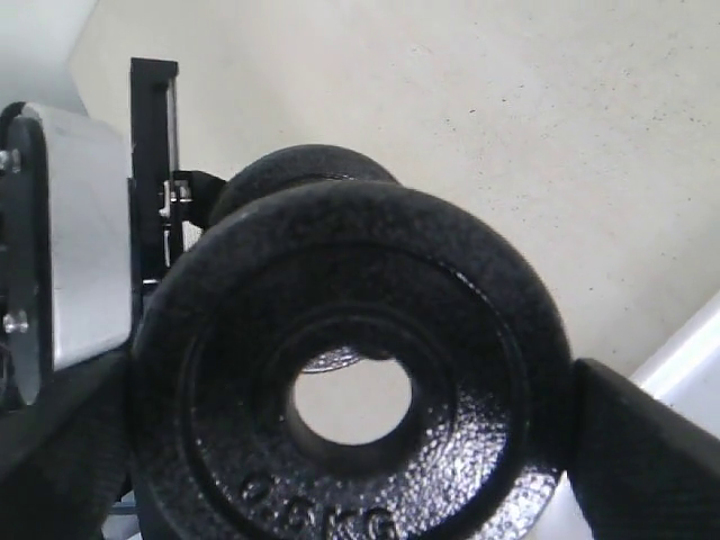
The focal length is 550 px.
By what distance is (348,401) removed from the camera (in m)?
0.40

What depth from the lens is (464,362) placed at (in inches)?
3.46

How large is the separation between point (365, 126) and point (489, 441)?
0.37 metres

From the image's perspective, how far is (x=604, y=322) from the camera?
11.97 inches

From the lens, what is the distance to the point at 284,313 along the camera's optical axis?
86mm

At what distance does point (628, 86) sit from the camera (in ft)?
1.03

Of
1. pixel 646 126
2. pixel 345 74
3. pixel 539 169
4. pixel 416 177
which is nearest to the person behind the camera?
pixel 646 126

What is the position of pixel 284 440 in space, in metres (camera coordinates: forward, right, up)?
(0.087, -0.012, -0.030)

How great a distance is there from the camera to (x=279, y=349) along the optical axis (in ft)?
0.28

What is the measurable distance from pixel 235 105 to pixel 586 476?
515 millimetres

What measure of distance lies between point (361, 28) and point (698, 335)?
326 mm

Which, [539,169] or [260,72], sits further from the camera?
[260,72]

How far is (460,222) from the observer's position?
0.09 m

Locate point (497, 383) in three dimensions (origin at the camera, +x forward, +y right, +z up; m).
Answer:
(0.088, 0.022, -0.022)

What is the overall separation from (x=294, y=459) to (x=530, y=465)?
0.117 ft

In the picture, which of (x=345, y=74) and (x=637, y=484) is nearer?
(x=637, y=484)

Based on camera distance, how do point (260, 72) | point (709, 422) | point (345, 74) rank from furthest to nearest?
point (260, 72), point (345, 74), point (709, 422)

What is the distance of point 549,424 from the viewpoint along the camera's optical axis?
0.09 metres

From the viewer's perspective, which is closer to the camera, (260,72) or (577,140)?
(577,140)

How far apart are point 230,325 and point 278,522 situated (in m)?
0.03

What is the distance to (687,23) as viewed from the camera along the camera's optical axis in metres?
0.30

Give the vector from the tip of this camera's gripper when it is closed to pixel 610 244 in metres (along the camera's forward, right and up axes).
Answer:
(0.188, 0.139, 0.033)

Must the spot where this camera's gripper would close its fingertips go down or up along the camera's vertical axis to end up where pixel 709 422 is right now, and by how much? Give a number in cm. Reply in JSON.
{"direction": "down", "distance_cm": 5.2}

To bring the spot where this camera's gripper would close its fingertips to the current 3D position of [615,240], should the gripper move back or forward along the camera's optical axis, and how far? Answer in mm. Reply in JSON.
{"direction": "forward", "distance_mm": 186}

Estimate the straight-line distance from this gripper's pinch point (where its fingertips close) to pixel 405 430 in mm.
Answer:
29

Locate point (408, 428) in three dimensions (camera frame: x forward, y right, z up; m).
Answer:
(0.092, 0.008, -0.030)
